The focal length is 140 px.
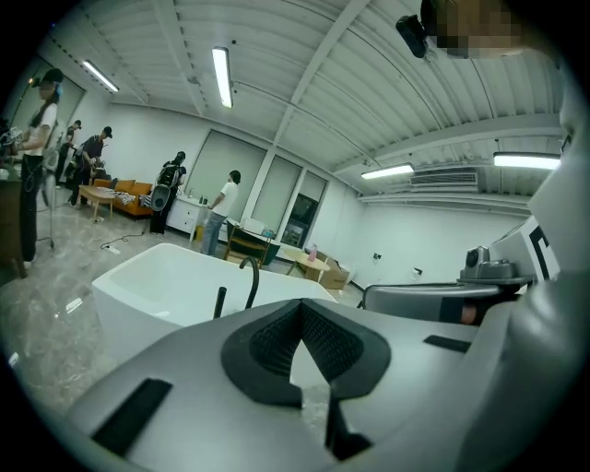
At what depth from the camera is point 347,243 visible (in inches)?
165.65

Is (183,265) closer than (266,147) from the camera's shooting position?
Yes

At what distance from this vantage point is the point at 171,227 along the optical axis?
2.475m

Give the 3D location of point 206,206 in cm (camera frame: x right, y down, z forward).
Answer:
(-188.6, -57.3, 257.1)

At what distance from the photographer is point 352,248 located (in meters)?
4.173

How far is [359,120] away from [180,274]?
2.856 meters

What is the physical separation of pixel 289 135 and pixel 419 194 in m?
3.074

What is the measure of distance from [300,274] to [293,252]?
1547 mm

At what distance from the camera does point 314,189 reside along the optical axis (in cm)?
377.6

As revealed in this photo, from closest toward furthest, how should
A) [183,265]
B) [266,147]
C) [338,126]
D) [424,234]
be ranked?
1. [183,265]
2. [338,126]
3. [424,234]
4. [266,147]

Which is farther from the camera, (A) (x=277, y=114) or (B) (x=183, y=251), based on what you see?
(A) (x=277, y=114)

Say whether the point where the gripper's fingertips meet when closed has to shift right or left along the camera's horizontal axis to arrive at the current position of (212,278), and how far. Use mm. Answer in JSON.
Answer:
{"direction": "left", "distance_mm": 676}

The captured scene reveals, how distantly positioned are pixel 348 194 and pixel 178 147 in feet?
15.353

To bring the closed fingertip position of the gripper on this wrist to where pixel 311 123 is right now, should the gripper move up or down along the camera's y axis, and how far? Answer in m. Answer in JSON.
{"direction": "up", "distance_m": 2.058}

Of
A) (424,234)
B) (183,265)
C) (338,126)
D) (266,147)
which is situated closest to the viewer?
(183,265)

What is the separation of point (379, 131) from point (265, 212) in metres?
2.909

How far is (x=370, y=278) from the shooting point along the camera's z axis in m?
3.295

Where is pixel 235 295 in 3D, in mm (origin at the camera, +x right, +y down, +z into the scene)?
(-506, 507, 1044)

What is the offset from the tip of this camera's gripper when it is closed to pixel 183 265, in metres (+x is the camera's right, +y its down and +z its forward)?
(-0.882, 0.185, 0.784)

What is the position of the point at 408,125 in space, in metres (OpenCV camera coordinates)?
(1.528, -1.484, 1.287)

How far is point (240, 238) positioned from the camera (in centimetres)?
246.2

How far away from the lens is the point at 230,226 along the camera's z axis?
2468 millimetres

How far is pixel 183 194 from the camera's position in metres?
2.582

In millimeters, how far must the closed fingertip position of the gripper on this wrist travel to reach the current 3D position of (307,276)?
3011

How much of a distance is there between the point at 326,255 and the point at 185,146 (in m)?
4.075

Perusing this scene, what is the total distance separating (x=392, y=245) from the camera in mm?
3023

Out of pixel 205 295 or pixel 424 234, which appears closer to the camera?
pixel 205 295
